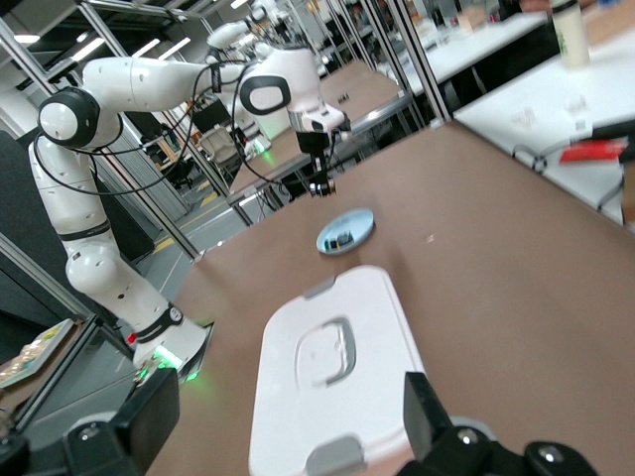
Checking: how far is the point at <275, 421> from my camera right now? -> 48.5 centimeters.
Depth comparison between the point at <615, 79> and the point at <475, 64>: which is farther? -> The point at <475, 64>.
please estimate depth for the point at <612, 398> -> 45.1 centimeters.
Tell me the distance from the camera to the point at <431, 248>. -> 85.9 centimeters.
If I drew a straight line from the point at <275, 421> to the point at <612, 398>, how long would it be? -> 40.7 centimeters.
